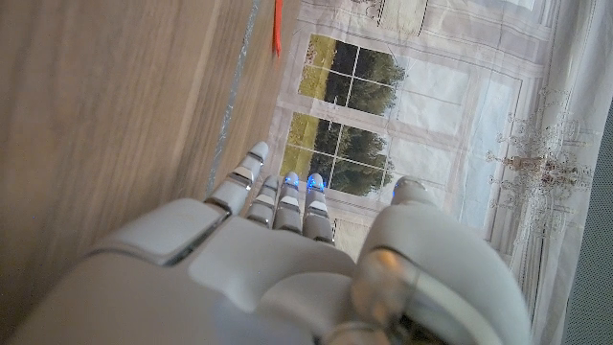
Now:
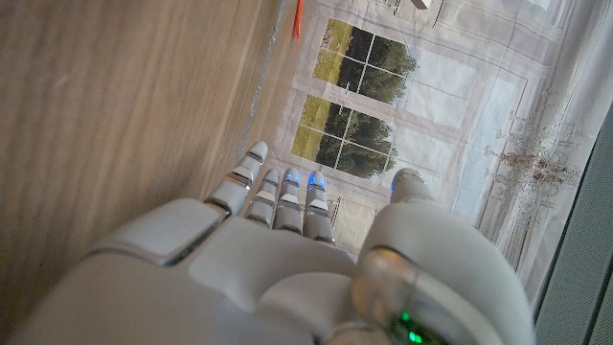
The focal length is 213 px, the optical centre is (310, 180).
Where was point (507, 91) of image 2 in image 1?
[502, 93]
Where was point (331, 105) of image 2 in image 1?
[320, 122]
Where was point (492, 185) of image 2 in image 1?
[499, 192]
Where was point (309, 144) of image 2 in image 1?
[299, 163]
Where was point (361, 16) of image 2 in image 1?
[344, 30]
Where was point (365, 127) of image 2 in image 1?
[357, 142]
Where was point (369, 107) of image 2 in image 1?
[360, 121]
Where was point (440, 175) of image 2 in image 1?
[442, 187]
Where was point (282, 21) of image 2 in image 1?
[254, 34]
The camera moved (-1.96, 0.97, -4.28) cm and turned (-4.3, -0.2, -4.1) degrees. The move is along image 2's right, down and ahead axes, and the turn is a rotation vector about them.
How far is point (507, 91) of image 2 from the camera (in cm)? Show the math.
In image 1: (502, 93)
Lens distortion: small, but non-square pixels can throw off triangulation
Depth: about 57.1 cm
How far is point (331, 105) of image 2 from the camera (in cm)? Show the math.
In image 1: (320, 122)
Lens distortion: small, but non-square pixels can throw off triangulation
Depth: about 56.0 cm
